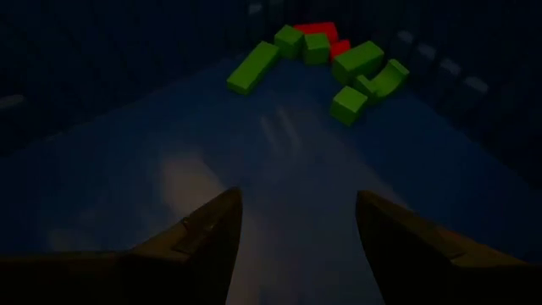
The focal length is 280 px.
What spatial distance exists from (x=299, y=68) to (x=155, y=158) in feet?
0.729

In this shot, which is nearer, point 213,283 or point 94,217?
point 213,283

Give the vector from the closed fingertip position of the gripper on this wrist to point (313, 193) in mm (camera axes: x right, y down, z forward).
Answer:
(33, 23, 178)

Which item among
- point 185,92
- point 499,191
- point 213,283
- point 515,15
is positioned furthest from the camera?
point 185,92

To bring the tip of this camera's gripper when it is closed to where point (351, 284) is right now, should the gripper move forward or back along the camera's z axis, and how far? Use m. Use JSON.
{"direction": "forward", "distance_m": 0.132}

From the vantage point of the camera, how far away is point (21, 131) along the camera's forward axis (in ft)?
0.964

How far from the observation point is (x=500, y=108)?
0.909 ft

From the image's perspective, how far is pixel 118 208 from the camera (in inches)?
10.86

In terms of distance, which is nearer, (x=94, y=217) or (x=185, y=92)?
(x=94, y=217)

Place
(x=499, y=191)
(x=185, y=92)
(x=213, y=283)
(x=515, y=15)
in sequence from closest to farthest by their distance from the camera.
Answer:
(x=213, y=283) < (x=515, y=15) < (x=499, y=191) < (x=185, y=92)

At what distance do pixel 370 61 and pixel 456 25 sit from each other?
0.097 m

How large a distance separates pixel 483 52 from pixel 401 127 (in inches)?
4.14

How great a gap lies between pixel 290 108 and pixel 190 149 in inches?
5.13

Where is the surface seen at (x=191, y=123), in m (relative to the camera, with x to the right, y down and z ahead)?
(-0.096, -0.037, 0.332)

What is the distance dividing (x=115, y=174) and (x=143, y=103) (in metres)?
0.098

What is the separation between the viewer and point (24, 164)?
0.299m

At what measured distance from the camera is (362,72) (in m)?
0.359

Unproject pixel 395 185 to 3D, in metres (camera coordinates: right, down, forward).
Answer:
(0.131, 0.033, 0.291)

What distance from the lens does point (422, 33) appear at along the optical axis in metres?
0.308

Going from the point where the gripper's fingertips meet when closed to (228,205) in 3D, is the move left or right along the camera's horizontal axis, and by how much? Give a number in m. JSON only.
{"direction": "left", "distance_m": 0.024}

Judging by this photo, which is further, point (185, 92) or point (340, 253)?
point (185, 92)

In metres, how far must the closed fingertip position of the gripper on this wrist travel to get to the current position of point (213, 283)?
0.047

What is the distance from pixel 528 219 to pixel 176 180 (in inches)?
14.09

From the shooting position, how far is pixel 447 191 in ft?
0.939

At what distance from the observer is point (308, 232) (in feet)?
0.871

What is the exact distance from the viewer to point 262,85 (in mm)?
364

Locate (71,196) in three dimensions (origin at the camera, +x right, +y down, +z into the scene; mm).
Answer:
(-208, 44, 282)
